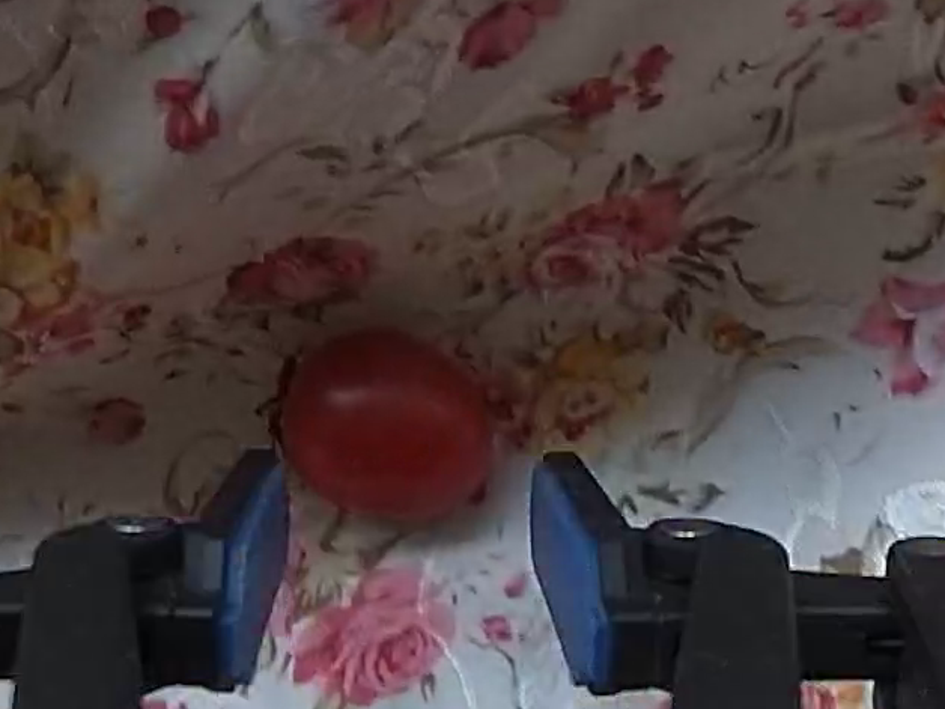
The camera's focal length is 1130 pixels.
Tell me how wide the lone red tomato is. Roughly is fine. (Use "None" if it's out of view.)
The lone red tomato: about 41 millimeters.
